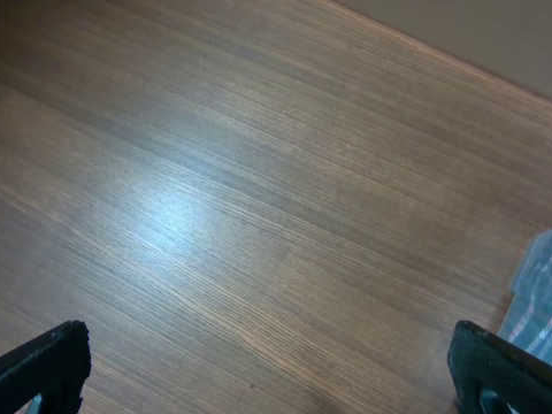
* **depth of the spot at (253, 381):** 0.338 m
* **the spot at (445, 281) depth from viewpoint:** 0.361 m
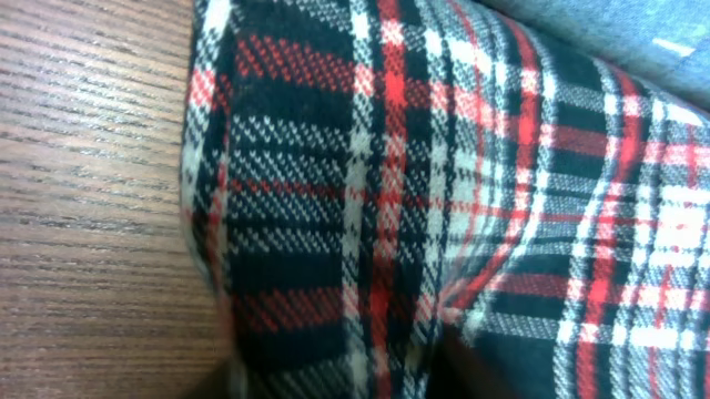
* **depth of the spot at (40, 44):** 0.083 m
* **the spot at (204, 120) depth from viewpoint:** 0.058 m
